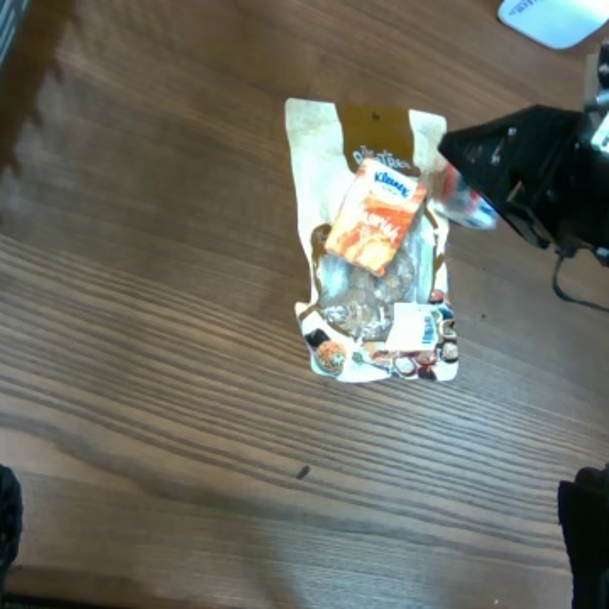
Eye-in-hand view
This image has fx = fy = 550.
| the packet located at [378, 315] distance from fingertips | 346 millimeters |
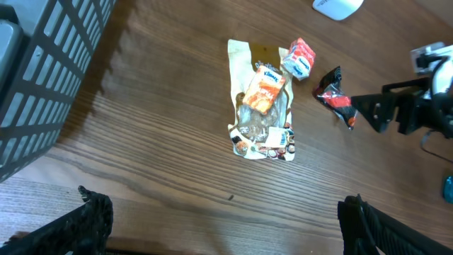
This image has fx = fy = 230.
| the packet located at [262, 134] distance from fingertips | 346 millimeters |
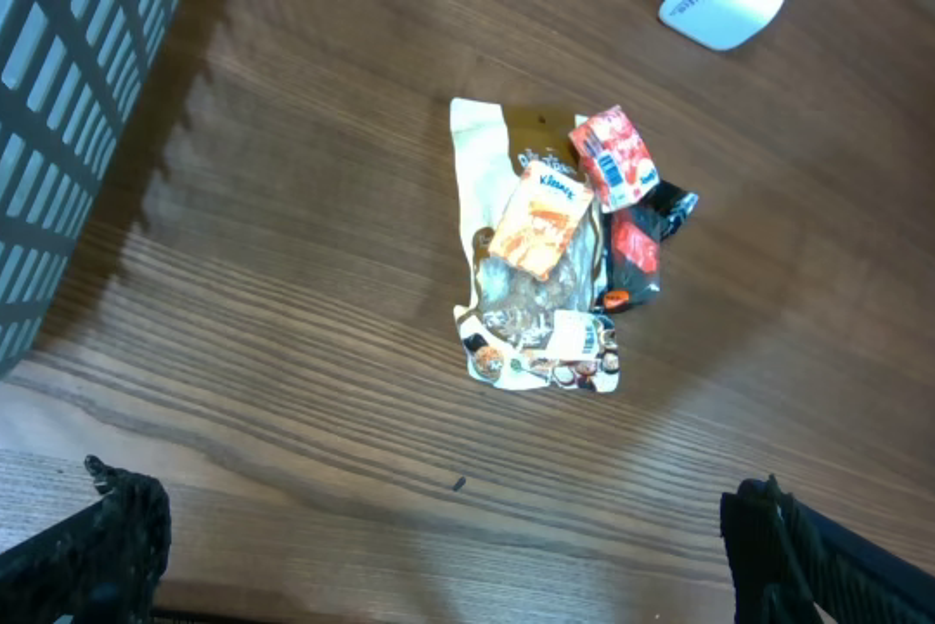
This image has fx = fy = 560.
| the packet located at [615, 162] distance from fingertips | 389 millimeters |
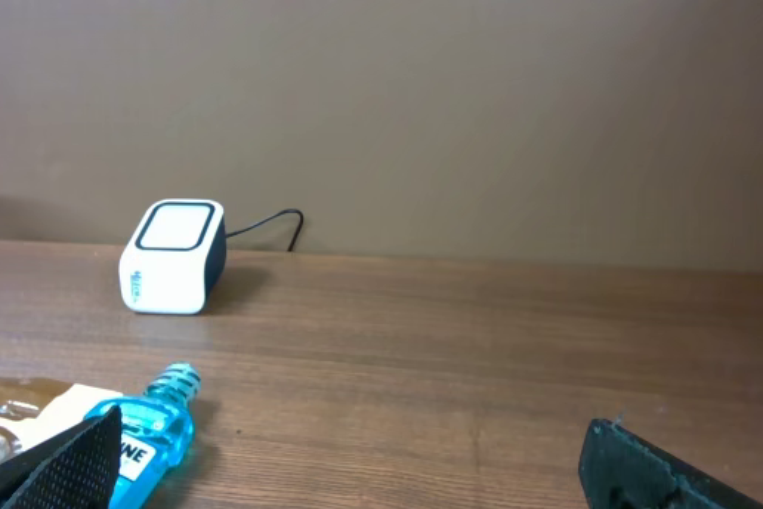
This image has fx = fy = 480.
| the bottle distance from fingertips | 253 millimeters |
